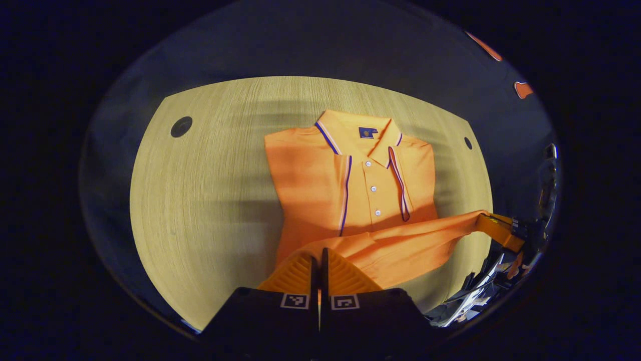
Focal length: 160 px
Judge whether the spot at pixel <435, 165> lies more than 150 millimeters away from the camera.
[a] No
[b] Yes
[b] Yes
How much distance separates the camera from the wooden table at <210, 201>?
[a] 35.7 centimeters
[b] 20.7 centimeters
[b] 20.7 centimeters
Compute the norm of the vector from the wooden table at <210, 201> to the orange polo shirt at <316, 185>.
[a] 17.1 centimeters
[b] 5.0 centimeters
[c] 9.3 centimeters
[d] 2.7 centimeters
[a] 17.1 centimeters
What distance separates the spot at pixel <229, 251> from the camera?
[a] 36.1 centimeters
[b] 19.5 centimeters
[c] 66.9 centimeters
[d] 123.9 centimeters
[b] 19.5 centimeters
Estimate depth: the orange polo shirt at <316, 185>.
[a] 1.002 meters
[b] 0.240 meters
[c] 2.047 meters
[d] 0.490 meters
[b] 0.240 meters
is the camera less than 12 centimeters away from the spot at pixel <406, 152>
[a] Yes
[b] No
[b] No
